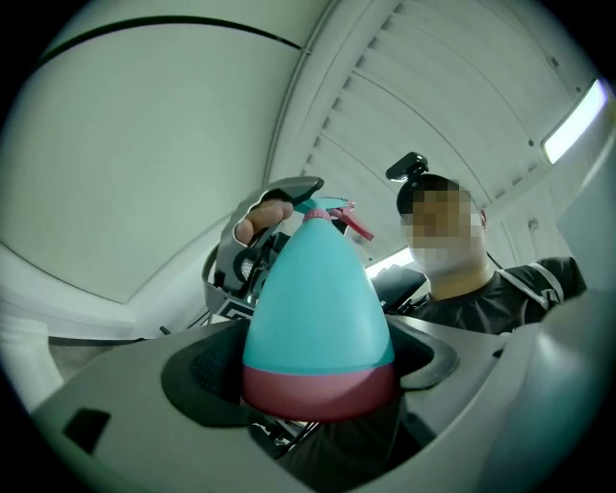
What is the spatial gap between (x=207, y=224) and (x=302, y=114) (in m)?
1.529

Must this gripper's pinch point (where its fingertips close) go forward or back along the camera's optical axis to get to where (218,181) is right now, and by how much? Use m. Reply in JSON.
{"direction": "forward", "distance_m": 1.056}

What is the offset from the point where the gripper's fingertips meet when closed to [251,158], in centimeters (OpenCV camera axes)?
(-63.5, -96.3, 120.1)

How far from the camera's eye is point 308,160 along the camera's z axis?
1706mm

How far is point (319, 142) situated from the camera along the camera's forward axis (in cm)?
148.1

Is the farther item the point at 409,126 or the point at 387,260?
the point at 387,260

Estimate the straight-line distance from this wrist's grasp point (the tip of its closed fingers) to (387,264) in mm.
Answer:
1750

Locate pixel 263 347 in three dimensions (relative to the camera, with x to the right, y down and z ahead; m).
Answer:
(-0.027, 0.055, 0.067)

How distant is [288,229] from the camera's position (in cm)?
287.3

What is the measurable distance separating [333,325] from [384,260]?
69.21 inches

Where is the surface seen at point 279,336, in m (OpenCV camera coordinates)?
(-0.017, 0.047, 0.067)

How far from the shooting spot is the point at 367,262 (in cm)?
229.3

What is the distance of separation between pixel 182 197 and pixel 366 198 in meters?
1.871

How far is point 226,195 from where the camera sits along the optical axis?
1414mm

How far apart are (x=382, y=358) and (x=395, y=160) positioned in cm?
166.8

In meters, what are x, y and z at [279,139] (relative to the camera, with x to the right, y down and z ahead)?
(-0.349, -1.146, 1.333)

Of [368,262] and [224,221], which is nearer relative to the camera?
[224,221]

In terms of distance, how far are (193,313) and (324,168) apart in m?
2.826

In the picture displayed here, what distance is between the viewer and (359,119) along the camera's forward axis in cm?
112.8

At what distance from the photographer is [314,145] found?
5.052ft

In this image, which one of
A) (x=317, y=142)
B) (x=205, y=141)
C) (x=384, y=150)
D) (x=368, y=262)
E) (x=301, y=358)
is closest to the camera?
(x=301, y=358)

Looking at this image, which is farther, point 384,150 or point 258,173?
point 258,173

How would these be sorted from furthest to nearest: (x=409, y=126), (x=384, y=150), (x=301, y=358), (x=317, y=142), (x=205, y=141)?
(x=317, y=142) → (x=384, y=150) → (x=409, y=126) → (x=205, y=141) → (x=301, y=358)

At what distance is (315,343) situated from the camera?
6.3 cm

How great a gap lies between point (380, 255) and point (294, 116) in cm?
206.0

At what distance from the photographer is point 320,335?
0.065m

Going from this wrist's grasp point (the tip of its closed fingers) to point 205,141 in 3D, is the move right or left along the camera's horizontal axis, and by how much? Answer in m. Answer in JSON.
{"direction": "left", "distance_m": 0.771}
